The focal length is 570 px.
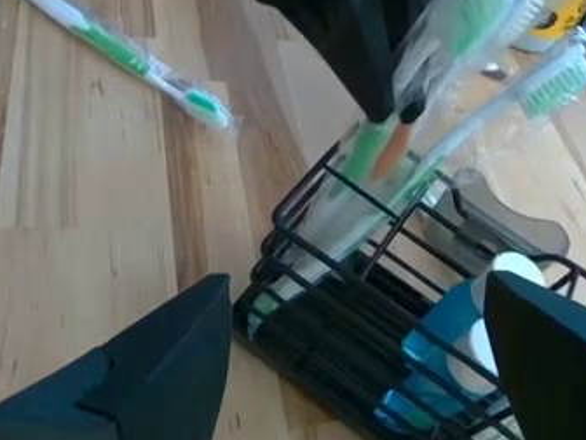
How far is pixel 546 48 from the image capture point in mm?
488

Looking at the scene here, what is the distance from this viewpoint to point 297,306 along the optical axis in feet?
0.867

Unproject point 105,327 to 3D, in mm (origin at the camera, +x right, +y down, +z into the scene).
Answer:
(-89, 51, 272)

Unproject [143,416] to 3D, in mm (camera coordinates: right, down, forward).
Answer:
(-17, 22, 65)

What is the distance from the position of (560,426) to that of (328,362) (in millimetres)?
196

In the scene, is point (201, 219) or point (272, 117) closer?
point (201, 219)

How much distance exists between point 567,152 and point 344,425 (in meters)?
0.288

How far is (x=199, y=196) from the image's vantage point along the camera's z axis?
0.325 m

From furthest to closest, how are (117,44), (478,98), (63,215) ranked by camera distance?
(478,98) → (117,44) → (63,215)

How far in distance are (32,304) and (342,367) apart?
0.149 meters

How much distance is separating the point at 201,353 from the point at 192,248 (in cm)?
22.5

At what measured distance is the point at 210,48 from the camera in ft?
1.299

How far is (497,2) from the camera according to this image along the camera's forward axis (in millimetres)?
176

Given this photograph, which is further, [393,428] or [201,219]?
[201,219]

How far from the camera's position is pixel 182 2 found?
416 millimetres

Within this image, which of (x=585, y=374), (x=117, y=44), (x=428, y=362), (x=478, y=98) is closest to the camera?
(x=585, y=374)

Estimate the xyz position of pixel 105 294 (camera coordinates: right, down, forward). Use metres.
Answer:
(-0.091, 0.036, 0.281)

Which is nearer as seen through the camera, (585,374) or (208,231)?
(585,374)

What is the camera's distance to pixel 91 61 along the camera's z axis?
1.189 feet

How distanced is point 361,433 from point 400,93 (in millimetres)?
165

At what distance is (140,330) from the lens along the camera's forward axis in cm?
8.0

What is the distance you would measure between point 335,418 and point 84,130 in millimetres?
214

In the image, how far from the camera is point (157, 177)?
326mm
